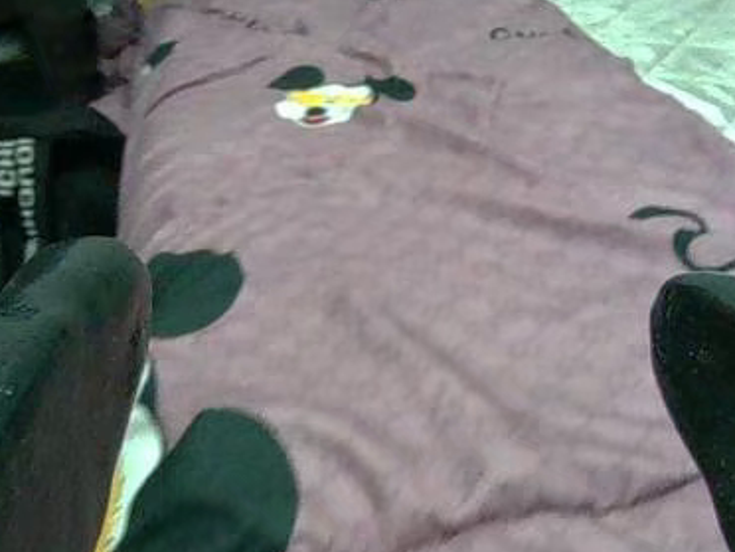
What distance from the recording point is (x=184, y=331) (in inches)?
17.39

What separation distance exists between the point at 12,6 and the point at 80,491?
1.039 m

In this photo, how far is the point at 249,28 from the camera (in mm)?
896

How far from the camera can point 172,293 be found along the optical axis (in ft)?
1.577

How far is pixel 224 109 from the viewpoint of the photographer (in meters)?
0.718

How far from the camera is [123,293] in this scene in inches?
3.59

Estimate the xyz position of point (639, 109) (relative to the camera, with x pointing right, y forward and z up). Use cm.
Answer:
(20.2, 59.8, 12.4)

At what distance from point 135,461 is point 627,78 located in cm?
50.1

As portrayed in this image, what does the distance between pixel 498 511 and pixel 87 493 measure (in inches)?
9.97

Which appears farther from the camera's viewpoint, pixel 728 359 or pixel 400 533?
pixel 400 533

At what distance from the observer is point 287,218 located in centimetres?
53.3

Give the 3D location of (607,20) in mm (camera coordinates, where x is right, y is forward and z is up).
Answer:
(272, 906, 291)

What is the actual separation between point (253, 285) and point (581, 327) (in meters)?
0.186

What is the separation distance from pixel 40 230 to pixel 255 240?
23.12 inches

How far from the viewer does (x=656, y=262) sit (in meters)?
0.433

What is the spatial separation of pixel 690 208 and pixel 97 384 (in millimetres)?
451

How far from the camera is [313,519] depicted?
32.0 cm

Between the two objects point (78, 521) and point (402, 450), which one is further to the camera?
point (402, 450)

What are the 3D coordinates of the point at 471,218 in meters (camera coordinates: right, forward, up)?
(0.064, 0.500, 0.036)

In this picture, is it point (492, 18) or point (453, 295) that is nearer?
point (453, 295)

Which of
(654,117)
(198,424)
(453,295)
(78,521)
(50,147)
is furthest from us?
(50,147)

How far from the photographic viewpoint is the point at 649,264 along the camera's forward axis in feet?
1.419

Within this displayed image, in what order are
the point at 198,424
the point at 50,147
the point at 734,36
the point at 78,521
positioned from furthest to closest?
the point at 50,147, the point at 734,36, the point at 198,424, the point at 78,521
